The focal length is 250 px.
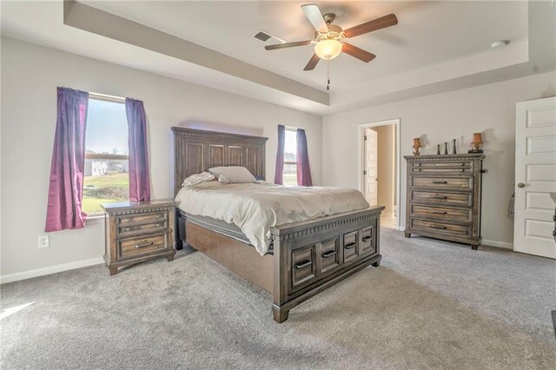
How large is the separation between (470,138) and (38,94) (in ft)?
19.1

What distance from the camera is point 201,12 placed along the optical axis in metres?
2.58

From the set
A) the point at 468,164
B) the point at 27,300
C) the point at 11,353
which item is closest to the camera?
the point at 11,353

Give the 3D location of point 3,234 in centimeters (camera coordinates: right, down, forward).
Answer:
(-280, 51, 260)

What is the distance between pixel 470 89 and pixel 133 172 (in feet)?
17.0

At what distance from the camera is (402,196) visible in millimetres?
4848

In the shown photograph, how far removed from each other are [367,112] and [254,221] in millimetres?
4251

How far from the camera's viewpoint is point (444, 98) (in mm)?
4305

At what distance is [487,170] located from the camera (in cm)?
395

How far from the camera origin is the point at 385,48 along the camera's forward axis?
3.33 m

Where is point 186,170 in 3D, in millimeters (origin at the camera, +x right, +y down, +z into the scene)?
(-1367, -214, 3801)

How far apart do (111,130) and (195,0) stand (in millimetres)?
1959

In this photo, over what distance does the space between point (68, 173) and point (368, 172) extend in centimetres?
525

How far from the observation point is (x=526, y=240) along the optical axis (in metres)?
3.43

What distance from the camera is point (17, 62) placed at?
104 inches

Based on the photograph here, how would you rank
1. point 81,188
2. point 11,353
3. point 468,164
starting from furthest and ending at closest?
point 468,164 → point 81,188 → point 11,353

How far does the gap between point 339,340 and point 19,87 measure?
383 cm

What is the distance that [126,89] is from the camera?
3.32m

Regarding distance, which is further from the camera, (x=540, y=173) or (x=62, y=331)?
(x=540, y=173)

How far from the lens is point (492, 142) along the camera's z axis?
3.89m

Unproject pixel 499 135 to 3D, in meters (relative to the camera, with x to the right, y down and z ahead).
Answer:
(3.33, -0.74, 3.82)

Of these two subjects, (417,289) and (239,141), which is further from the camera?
(239,141)

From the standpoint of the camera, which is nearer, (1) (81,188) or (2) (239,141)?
(1) (81,188)
